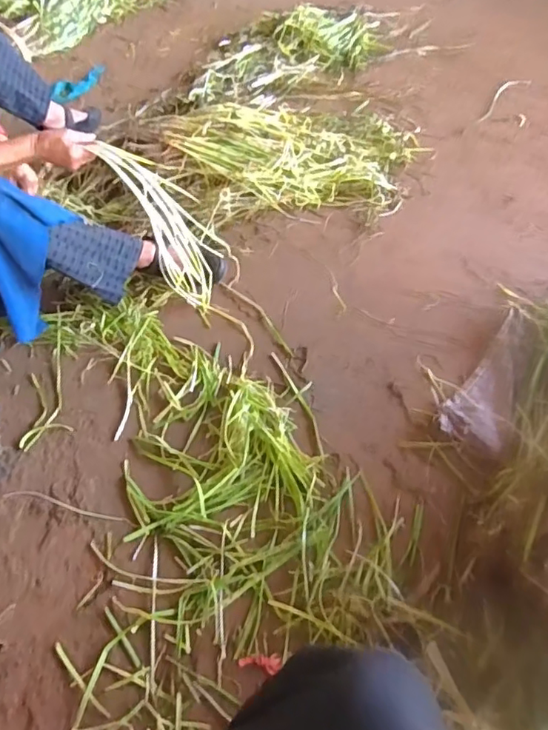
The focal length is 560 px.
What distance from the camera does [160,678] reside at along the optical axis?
79.2 centimetres

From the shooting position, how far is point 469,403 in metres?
1.068

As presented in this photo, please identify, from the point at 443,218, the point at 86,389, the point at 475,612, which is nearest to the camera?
the point at 475,612

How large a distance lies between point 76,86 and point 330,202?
1028mm

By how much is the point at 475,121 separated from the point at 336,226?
0.696 meters

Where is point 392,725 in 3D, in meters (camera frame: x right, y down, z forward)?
(0.073, 0.223, 0.346)

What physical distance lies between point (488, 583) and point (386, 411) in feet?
1.186

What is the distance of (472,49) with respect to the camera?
2122 millimetres

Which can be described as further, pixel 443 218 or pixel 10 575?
pixel 443 218

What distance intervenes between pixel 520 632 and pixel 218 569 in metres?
0.439

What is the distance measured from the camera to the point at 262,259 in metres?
1.350

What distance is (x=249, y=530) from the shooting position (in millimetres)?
922

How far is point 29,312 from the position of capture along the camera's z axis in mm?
1167

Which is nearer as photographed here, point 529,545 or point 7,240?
point 529,545

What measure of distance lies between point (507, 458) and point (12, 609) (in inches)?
33.93

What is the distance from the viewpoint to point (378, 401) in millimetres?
1084

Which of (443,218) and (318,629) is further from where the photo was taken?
(443,218)

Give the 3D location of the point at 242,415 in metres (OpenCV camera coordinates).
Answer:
(-0.058, 0.094, 1.032)

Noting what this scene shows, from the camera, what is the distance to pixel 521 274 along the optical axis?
129.3 cm

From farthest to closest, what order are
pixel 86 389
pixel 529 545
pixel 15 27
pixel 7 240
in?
pixel 15 27 > pixel 86 389 > pixel 7 240 > pixel 529 545

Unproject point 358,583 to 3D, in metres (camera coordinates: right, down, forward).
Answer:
(0.129, 0.335, 0.859)

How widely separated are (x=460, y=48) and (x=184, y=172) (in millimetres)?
1326

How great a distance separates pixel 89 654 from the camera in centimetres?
81.1
